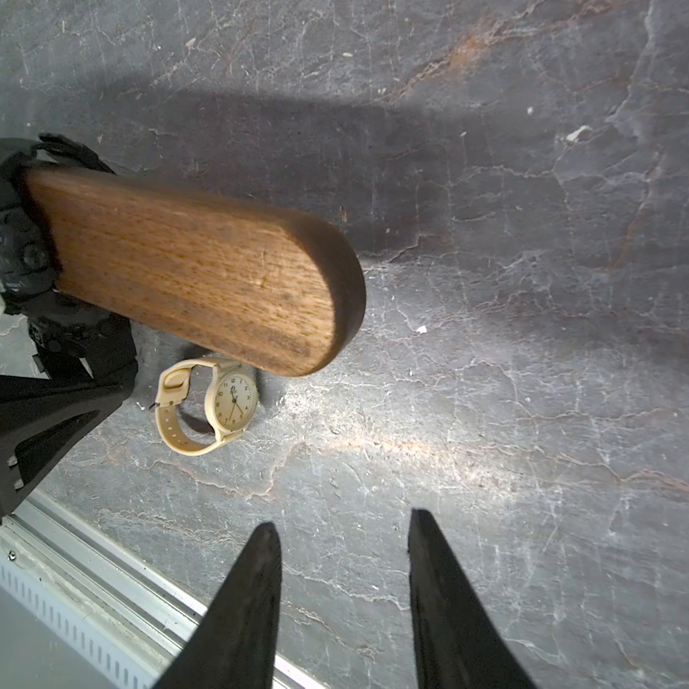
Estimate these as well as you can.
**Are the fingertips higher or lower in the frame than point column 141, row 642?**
higher

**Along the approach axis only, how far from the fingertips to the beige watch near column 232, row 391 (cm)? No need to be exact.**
11 cm

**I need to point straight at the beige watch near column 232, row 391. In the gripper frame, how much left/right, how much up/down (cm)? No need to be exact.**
6 cm to the left; 3 cm down

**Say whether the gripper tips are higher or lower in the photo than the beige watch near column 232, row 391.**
lower

